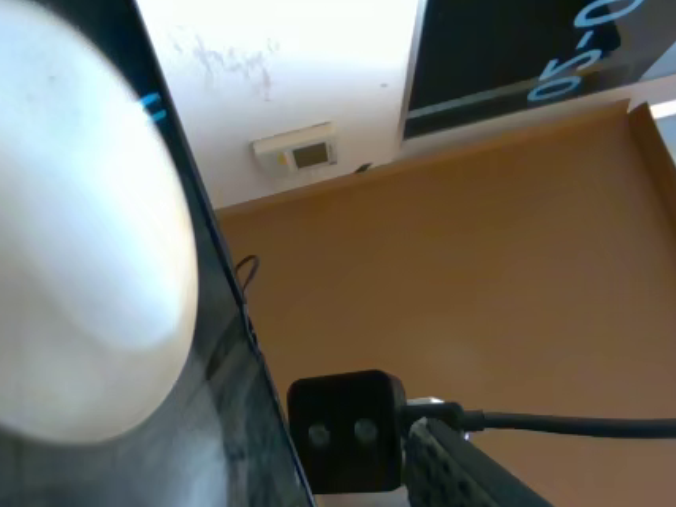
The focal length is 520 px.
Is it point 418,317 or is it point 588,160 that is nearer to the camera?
point 418,317

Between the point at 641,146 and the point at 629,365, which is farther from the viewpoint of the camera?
the point at 641,146

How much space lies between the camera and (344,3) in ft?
1.745

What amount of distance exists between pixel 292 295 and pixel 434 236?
0.271 m

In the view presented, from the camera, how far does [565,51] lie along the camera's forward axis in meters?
0.818

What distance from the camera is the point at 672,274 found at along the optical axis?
2.925ft

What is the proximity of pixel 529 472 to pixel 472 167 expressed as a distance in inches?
20.29

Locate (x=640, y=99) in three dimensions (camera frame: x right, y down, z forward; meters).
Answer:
(0.533, -0.275, 0.985)

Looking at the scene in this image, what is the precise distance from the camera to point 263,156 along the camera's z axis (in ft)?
2.524

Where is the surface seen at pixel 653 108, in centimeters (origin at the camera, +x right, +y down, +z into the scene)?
(55.4, -25.7, 98.5)

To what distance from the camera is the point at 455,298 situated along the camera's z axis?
0.898 m

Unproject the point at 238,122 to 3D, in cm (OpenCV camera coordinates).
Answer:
(-13.6, -17.6, 68.5)

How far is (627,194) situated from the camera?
3.051 ft

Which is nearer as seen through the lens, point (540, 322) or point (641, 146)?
point (540, 322)

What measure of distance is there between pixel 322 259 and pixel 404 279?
0.149 metres

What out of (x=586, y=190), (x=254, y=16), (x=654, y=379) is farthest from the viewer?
(x=586, y=190)

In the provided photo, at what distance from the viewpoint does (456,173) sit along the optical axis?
3.157ft

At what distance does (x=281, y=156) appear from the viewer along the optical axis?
0.787m

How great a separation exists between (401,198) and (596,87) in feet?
1.287

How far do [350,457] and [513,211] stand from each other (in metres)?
0.818

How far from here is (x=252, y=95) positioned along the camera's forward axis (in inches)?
25.15

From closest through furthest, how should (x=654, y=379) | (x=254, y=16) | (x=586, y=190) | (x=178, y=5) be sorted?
(x=178, y=5)
(x=254, y=16)
(x=654, y=379)
(x=586, y=190)

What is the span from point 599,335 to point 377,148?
46.6cm
